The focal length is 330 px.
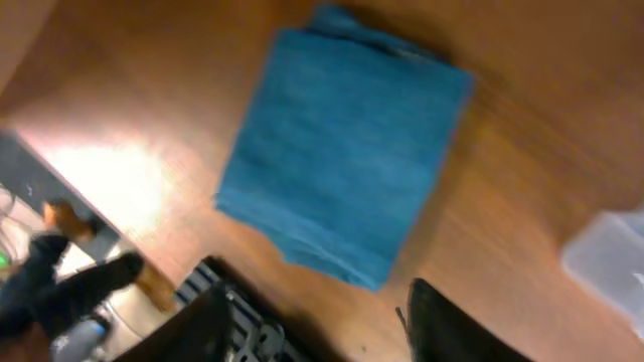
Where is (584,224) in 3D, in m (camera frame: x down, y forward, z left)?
(0.044, 0.329, -0.264)

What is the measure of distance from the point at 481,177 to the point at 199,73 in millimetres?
338

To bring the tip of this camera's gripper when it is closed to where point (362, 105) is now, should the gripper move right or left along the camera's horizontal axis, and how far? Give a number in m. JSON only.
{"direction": "right", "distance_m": 0.036}

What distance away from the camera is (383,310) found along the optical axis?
365mm

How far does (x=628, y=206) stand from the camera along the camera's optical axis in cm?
32.2

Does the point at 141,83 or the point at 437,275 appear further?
the point at 141,83

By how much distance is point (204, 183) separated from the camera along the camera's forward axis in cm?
39.0

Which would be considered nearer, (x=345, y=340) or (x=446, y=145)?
(x=446, y=145)

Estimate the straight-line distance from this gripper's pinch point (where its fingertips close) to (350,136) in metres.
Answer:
0.227

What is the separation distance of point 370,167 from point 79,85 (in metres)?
0.383

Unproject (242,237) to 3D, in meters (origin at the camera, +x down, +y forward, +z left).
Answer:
(0.066, 0.386, 0.097)

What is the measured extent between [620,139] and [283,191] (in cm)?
33.7

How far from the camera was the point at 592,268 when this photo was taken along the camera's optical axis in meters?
0.329

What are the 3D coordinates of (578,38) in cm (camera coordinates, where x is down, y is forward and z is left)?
(-14.2, 32.1, -25.2)

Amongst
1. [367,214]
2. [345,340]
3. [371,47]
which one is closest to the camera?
[371,47]

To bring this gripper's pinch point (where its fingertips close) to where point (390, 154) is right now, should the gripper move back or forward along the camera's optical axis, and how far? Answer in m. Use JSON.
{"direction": "forward", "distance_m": 0.211}

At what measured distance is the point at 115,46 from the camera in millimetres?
399

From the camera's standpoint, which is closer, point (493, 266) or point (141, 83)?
point (493, 266)

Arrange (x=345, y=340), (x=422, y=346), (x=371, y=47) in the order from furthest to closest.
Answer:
(x=345, y=340) > (x=371, y=47) > (x=422, y=346)

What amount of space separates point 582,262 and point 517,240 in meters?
0.066

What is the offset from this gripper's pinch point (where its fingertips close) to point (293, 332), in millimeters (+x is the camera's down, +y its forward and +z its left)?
(143, 287, 35)

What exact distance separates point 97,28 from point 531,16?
49.9 cm

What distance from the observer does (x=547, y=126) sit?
1.080 ft

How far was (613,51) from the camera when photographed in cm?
31.7

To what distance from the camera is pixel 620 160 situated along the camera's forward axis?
32.1 cm

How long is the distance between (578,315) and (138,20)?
23.40 inches

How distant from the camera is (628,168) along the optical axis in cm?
32.0
